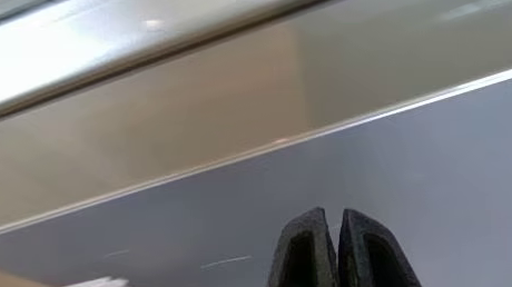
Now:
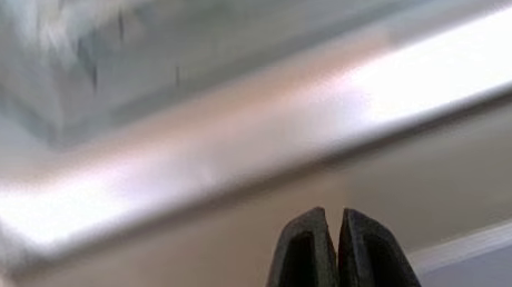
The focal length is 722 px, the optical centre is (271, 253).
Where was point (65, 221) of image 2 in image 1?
[1, 70]
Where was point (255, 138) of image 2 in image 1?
out of view
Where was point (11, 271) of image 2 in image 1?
out of view
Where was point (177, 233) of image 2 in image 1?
[122, 83]
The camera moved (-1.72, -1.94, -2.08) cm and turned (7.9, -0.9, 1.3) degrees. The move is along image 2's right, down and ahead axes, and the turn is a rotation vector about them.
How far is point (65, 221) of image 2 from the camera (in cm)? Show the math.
In image 1: (1, 70)
Lens distortion: small
With the camera's turn undone = (1, 70) rotated by (-7.9, 0.9, -1.3) degrees = (17, 180)
Disparity in x = 17 − 65 = -48 px
Pixels from centre = 17 − 271 = -254 px
Depth = (focal length × move right − pixels from centre × move ahead) / disparity = (722 × (-1.72) − (-254) × (-2.08)) / (-48) = (-1241.84 − 528.32) / (-48) = -1770.16 / (-48) = 36.9 cm
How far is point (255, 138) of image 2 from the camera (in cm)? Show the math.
In image 1: out of view, so can't triangulate
Depth ≈ 33.6 cm
